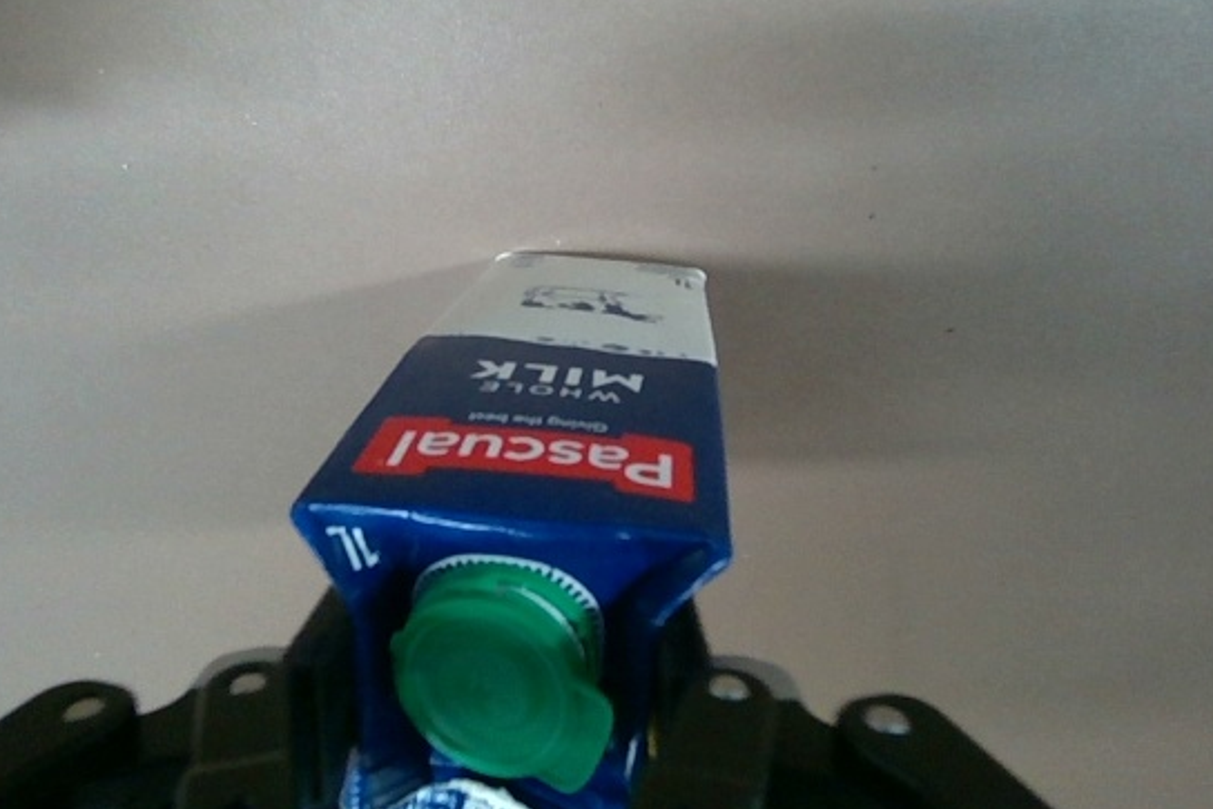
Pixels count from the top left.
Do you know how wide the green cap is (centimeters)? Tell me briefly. Roughly 3.0 centimeters.
